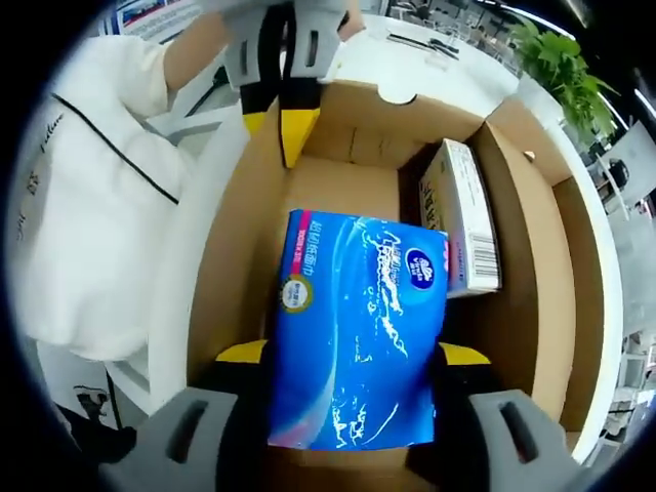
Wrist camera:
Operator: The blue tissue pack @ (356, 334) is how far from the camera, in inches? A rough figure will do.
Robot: 4 inches.
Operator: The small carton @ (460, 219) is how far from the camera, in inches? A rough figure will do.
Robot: 5 inches.
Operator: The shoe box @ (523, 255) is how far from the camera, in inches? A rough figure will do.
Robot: 4 inches.
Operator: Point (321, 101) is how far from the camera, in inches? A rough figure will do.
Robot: 5 inches.
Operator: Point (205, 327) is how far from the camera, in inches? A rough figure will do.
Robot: 3 inches.
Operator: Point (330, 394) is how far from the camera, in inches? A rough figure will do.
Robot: 3 inches.
